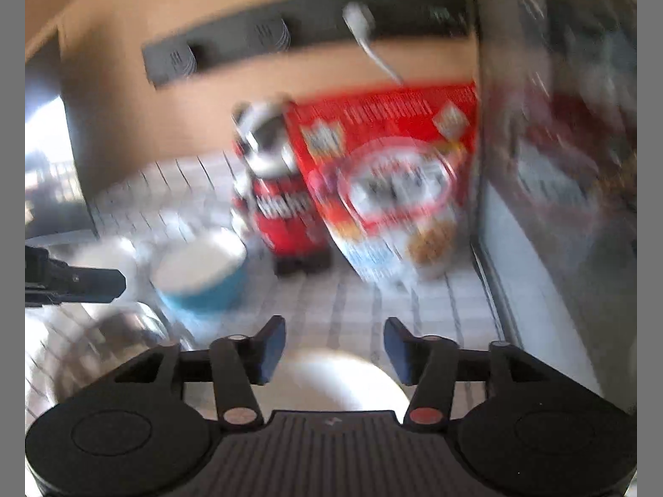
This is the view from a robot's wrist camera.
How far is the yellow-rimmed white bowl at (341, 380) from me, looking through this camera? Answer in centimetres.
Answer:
24.5 centimeters, roughly.
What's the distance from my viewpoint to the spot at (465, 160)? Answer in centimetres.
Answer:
Roughly 35.3 centimeters.
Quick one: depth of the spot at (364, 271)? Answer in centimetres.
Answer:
39.2 centimeters from the camera.
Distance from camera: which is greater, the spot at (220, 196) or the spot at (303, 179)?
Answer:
The spot at (220, 196) is further.
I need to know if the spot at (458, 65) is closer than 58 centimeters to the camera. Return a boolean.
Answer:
True
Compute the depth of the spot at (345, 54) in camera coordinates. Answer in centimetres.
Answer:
Roughly 37.5 centimeters from the viewpoint.
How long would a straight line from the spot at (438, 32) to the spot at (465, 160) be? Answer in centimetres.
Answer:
My estimate is 18.0 centimeters.
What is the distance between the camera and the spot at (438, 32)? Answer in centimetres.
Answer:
Roughly 32.7 centimeters.
